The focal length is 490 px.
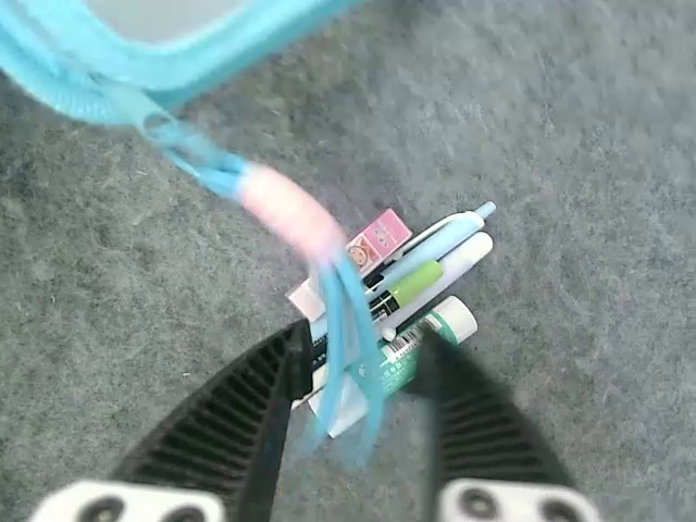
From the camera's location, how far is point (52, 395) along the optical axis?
20.0 cm

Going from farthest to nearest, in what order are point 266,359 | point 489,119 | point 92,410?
1. point 489,119
2. point 92,410
3. point 266,359

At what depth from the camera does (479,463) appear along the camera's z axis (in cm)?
8.4

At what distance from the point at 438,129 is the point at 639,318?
0.140 metres

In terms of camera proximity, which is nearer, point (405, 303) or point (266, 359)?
point (266, 359)

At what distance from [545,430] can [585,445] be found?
2.3cm

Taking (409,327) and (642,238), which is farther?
(642,238)

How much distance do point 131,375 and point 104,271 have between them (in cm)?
4.5

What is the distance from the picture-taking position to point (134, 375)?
20.5 centimetres

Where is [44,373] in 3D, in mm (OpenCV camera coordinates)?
(-127, 45, 199)

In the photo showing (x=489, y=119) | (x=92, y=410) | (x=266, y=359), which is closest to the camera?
(x=266, y=359)

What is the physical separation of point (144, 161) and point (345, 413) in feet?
0.443

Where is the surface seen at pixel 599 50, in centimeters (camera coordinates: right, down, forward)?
(12.0, -10.5, 24.6)

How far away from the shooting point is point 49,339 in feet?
0.652

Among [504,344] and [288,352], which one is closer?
[288,352]

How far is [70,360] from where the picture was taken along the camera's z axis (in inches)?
7.90

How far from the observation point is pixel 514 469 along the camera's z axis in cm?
8.2

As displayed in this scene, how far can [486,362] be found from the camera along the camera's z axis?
9.25 inches

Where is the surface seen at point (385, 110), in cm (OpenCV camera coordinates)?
(1.2, -6.9, 22.5)

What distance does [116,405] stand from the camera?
0.204 m

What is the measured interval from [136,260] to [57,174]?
1.79 inches

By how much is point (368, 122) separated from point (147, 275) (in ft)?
0.384

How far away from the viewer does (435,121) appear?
9.05 inches
